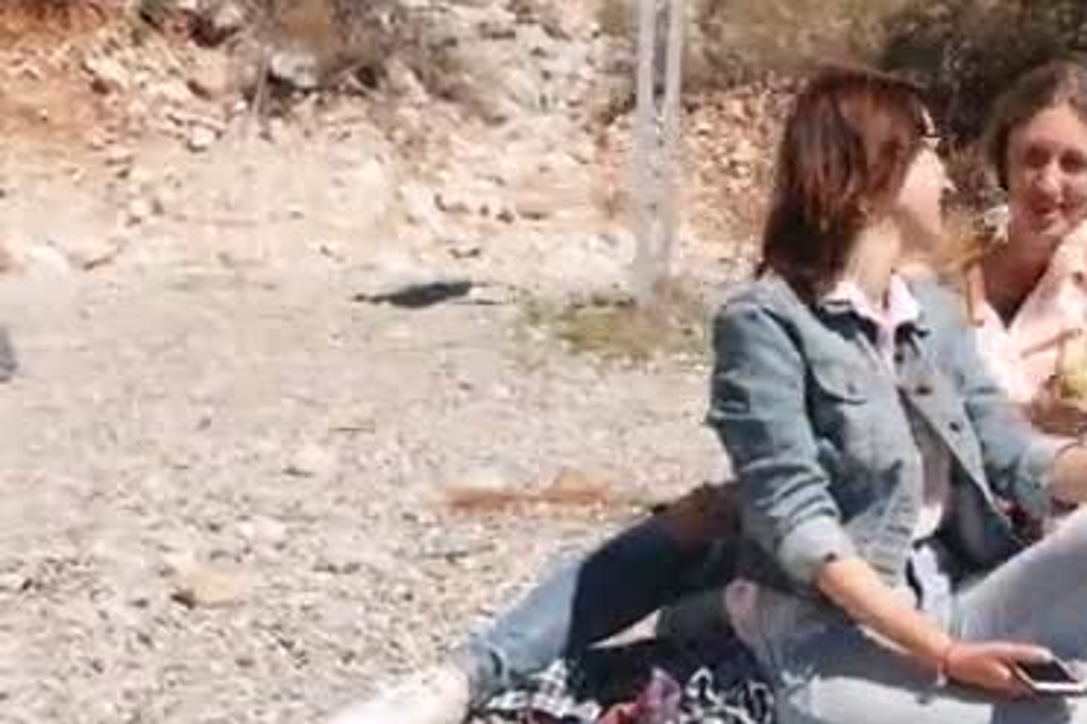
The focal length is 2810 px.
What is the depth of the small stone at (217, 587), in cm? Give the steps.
Edges: (172, 582), (254, 587)
True size ≈ 13.5 cm
Apparent size = √((254 - 172)² + (587 - 582)²) = 82 px
Depth = focal length × true size / apparent size = 2810 × 13.5 / 82 = 462.6 cm
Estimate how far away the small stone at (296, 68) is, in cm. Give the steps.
Edges: (266, 70), (320, 70)
True size ≈ 21.8 cm
Apparent size = 320 - 266 = 54 px
Depth = focal length × true size / apparent size = 2810 × 21.8 / 54 = 1134.4 cm
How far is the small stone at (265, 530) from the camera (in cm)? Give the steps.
Edges: (236, 525), (289, 535)
True size ≈ 9.9 cm
Apparent size = √((289 - 236)² + (535 - 525)²) = 54 px
Depth = focal length × true size / apparent size = 2810 × 9.9 / 54 = 515.2 cm
